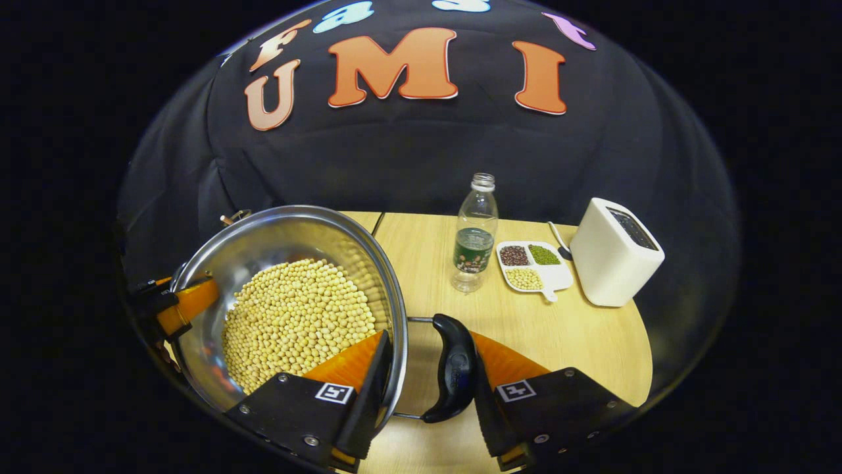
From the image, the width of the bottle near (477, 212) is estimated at 5.3 cm.
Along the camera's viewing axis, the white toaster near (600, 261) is 26.5 cm out.
